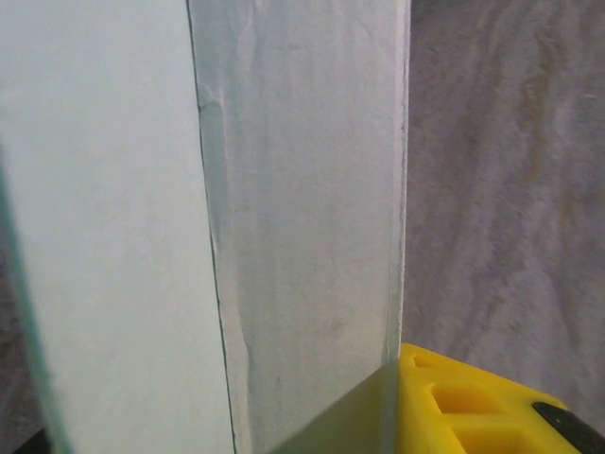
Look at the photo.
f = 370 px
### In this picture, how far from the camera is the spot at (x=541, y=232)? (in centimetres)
18.3 cm

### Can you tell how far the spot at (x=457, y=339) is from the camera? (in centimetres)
18.7 cm

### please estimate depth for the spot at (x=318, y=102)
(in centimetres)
6.3 cm

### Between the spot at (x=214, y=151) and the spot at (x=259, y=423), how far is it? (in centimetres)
5.3 cm

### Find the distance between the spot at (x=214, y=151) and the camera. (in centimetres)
6.3 cm

